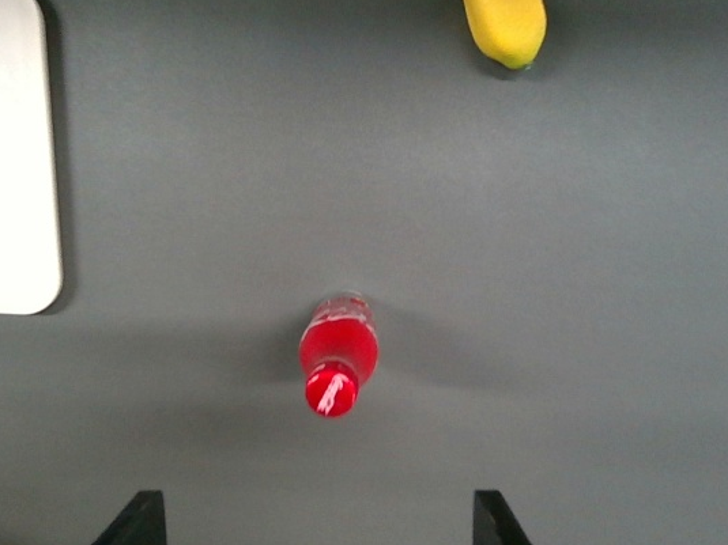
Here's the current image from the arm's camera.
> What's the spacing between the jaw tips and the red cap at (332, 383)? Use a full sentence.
The red cap at (332, 383) sits 11.5cm from the gripper's fingertips.
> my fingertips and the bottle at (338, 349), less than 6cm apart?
No
